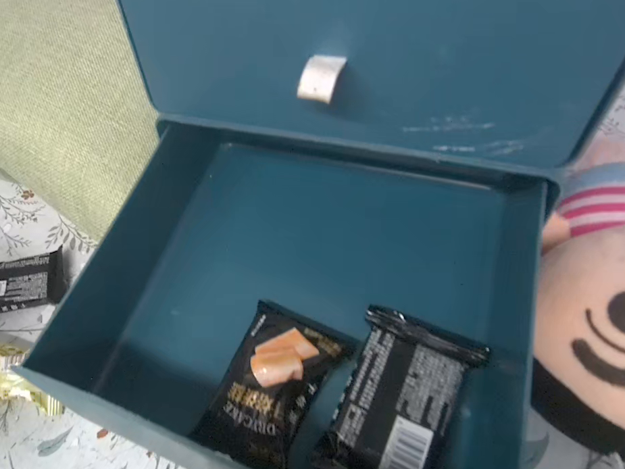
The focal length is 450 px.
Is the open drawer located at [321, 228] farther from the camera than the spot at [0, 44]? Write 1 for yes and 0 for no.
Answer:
0
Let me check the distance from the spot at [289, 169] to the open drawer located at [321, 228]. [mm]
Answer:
49 millimeters
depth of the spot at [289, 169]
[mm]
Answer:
301 millimeters
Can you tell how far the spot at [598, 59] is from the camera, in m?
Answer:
0.169 meters
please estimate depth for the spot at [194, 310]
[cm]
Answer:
24.8 centimeters
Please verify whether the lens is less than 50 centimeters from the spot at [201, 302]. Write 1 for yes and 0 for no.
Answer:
1
